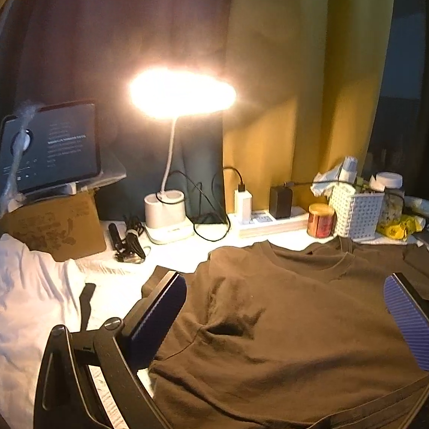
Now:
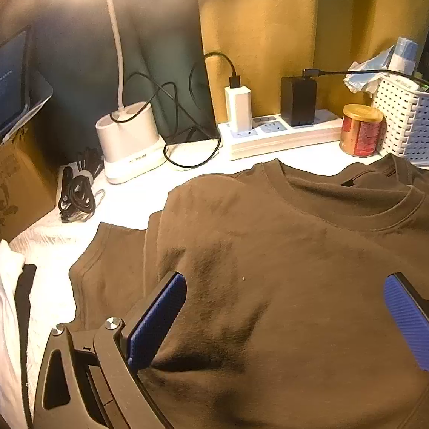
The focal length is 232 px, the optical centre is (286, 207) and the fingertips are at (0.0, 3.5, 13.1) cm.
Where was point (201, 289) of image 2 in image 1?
[233, 296]
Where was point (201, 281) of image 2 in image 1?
[233, 293]
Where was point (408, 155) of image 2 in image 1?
[351, 235]
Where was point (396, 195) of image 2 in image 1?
[337, 258]
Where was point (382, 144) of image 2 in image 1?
[334, 229]
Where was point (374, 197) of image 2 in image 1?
[324, 259]
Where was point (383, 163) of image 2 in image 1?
[333, 242]
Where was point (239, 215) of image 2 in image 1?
[248, 267]
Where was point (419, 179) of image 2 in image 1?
[357, 249]
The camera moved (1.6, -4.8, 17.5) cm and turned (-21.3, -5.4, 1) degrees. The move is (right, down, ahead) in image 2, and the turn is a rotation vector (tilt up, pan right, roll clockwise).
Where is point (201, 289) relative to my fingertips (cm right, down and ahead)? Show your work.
In image 1: (233, 296)
Lens distortion: noticeable, but triangulation still works here
Without the rotation = (233, 296) rotated by (21.3, 5.4, -1) degrees = (259, 206)
Shift in y = 206 − 289 = -83 px
Pixels from centre = 206 − 207 = -1 px
Depth = (focal length × move down − pixels from centre × move ahead) ÷ shift = (232 × (-4.8) − (-1) × 17.5) ÷ (-83) = (-1113.6 − (-17.5)) ÷ (-83) = -1096.1 ÷ (-83) = 13.2 cm
Right of the camera ≈ -5.3 cm
Down from the camera ≈ 5.1 cm
From the fingertips = (right, down, depth) − fingertips = (-5.3, 5.1, 13.2) − (0.0, 3.5, 13.1) = (-5.3, 1.6, 0.1) cm
If I closed now, would that point be between the fingertips? no
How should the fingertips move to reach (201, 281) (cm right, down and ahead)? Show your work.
In image 1: (233, 293)
Lens distortion: noticeable, but triangulation still works here
Without the rotation = (233, 293) rotated by (21.3, 5.4, -1) degrees = (259, 203)
Shift in y = 203 − 281 = -78 px
Pixels from centre = 203 − 207 = -4 px
Depth = (focal length × move down − pixels from centre × move ahead) ÷ shift = (232 × (-4.8) − (-4) × 17.5) ÷ (-78) = (-1113.6 − (-70)) ÷ (-78) = -1043.6 ÷ (-78) = 13.4 cm
Right of the camera ≈ -5.3 cm
Down from the camera ≈ 4.7 cm
From the fingertips = (right, down, depth) − fingertips = (-5.3, 4.7, 13.4) − (0.0, 3.5, 13.1) = (-5.3, 1.2, 0.3) cm
If I closed now, would that point be between the fingertips? no
